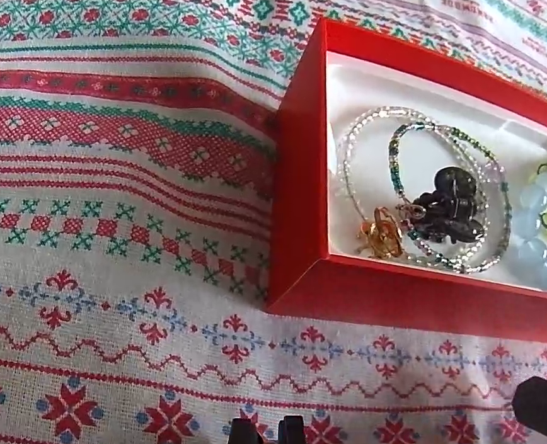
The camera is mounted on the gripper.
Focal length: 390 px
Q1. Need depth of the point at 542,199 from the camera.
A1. approximately 7.2 in

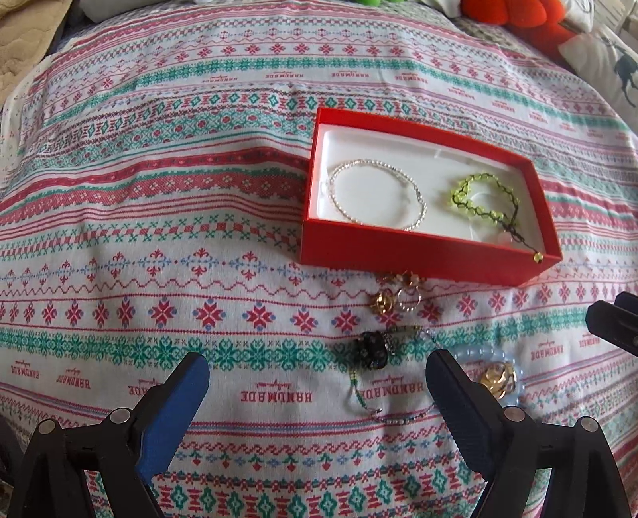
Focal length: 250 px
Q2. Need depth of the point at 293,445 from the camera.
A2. approximately 6.0 in

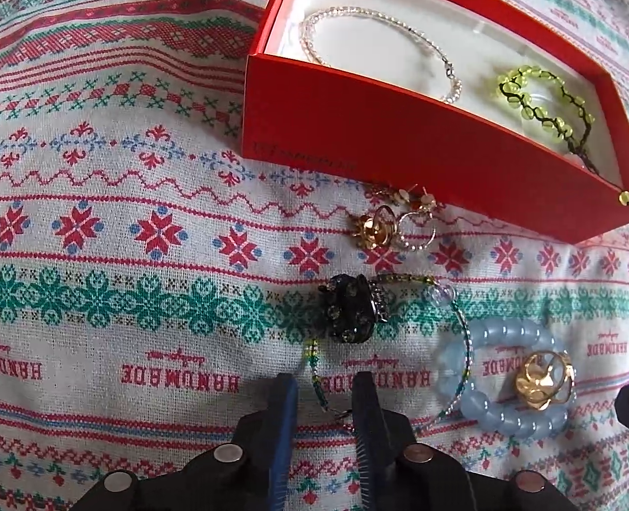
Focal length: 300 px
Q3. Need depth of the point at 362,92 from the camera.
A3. approximately 4.0 in

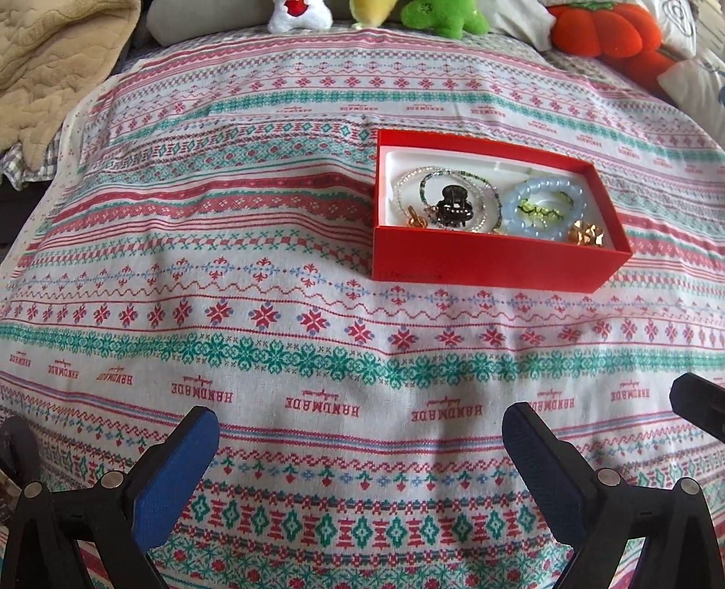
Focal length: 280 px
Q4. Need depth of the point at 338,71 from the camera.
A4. approximately 14.2 in

